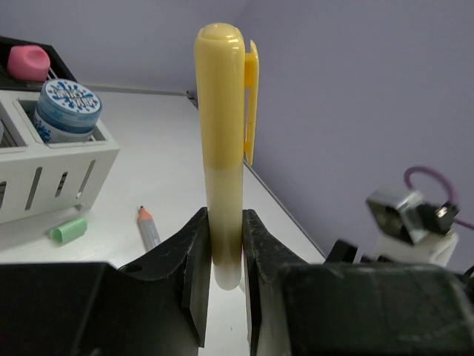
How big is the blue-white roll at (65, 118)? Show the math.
True size ≈ 7.6 cm
Opposite edges: (60, 141), (75, 82)
Apparent size = √((75 − 60)² + (141 − 82)²) = 61 px
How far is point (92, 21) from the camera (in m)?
0.557
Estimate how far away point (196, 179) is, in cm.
64.3
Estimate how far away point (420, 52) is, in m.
0.602
